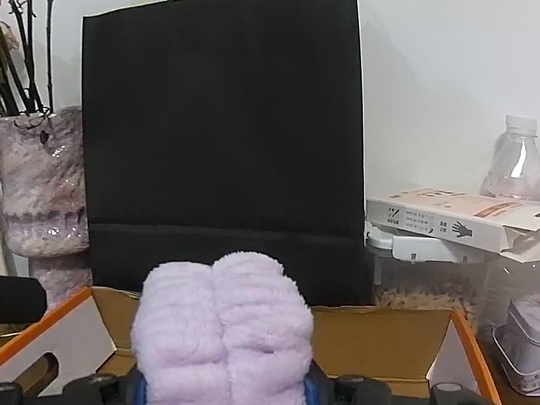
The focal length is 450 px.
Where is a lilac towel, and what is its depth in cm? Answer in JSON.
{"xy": [220, 335], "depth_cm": 11.6}
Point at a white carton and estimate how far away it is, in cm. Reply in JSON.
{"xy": [510, 228], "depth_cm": 26.0}
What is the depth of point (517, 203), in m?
0.311
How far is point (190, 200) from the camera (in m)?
0.372
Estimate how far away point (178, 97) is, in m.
0.350
